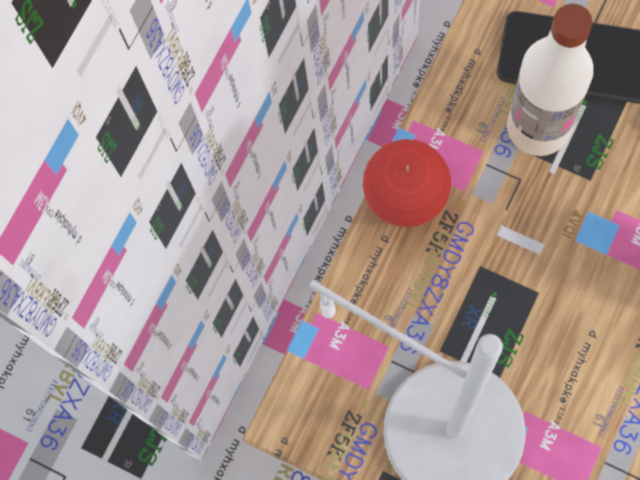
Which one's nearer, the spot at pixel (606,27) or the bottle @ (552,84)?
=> The bottle @ (552,84).
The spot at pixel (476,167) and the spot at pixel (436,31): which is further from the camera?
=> The spot at pixel (436,31).
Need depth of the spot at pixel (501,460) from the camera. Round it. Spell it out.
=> One hundred twelve centimetres.
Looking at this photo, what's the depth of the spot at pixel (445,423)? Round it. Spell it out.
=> One hundred thirteen centimetres.
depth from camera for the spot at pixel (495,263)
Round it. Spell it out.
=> One hundred nineteen centimetres.
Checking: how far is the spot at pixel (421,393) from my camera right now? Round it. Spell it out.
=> One hundred fourteen centimetres.
